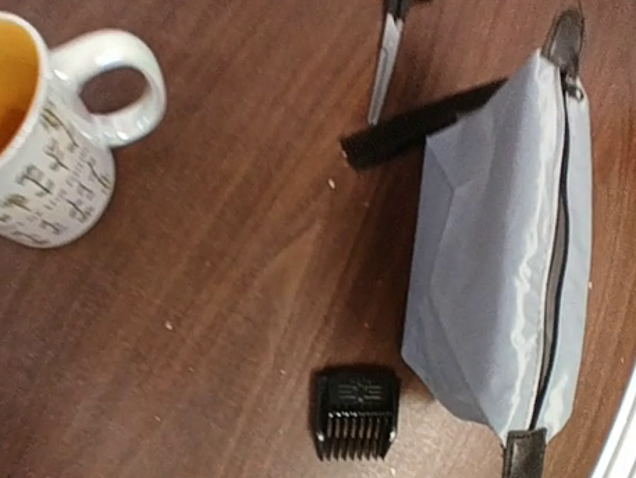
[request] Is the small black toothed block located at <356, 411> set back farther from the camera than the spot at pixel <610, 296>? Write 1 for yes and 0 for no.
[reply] 0
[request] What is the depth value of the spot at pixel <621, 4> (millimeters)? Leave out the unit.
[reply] 387
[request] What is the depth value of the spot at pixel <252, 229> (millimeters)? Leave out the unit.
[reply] 277
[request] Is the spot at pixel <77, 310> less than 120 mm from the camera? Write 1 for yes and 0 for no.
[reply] 0
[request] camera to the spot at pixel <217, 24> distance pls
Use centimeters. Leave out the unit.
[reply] 30.2
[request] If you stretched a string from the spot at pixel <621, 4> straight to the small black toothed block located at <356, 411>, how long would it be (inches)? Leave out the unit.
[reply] 18.8
